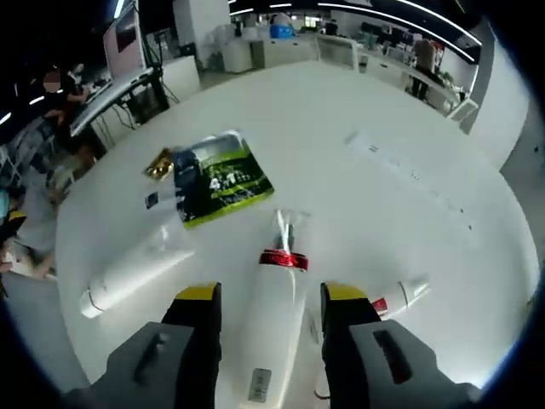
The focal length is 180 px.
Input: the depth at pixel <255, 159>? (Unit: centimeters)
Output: 23.8cm
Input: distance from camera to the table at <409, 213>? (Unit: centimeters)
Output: 18.1cm
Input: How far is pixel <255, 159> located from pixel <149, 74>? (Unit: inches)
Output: 16.0in
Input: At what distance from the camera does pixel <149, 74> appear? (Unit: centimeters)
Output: 29.5cm
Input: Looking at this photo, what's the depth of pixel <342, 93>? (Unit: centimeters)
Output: 38.7cm
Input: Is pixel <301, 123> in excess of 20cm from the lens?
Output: yes
